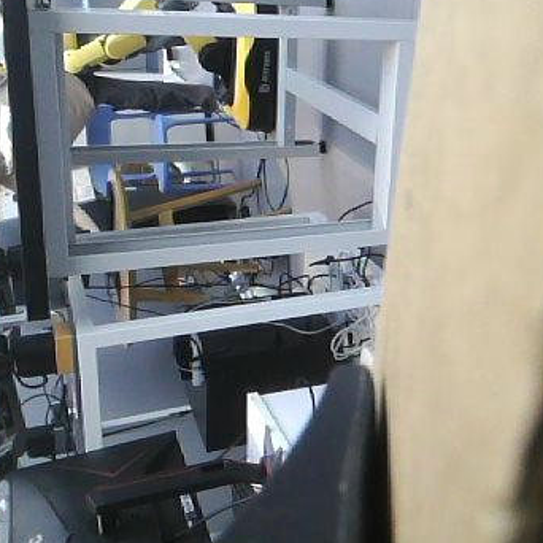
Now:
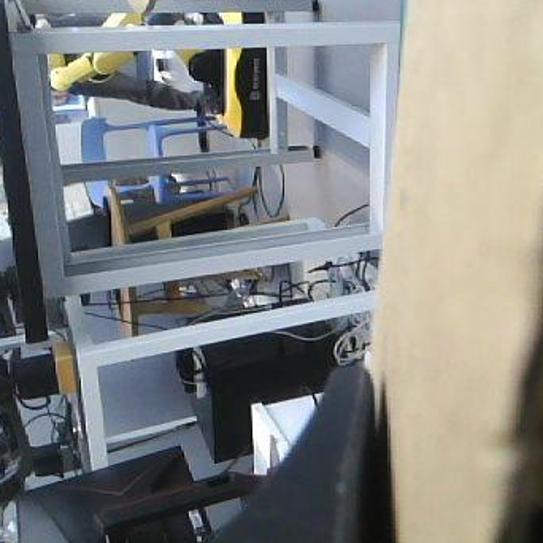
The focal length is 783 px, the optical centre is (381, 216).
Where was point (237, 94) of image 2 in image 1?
[246, 85]
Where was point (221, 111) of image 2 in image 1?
[229, 102]
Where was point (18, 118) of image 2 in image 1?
[31, 95]
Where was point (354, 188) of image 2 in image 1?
[359, 184]
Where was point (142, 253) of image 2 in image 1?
[144, 237]
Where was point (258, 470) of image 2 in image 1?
[251, 459]
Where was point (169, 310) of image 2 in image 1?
[167, 297]
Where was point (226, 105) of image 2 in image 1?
[234, 96]
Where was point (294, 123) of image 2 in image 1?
[302, 117]
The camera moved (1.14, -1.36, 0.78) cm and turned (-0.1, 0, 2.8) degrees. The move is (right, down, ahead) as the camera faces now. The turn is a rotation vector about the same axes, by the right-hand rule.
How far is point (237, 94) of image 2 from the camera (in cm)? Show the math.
Match in image 1: (246, 85)
Lens distortion: small
With the camera's turn undone = (246, 85) rotated by (0.1, 0, -2.8) degrees = (240, 90)
Disparity in y = 90 - 94 = -4 px, too small to triangulate
Estimated depth ~ 337.5 cm
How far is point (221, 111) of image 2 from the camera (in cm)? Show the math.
Match in image 1: (229, 102)
Lens distortion: small
With the camera's turn undone = (229, 102) rotated by (0.1, 0, -2.8) degrees = (224, 108)
Disparity in x = 224 - 221 = 3 px, too small to triangulate
Estimated depth ~ 359.1 cm
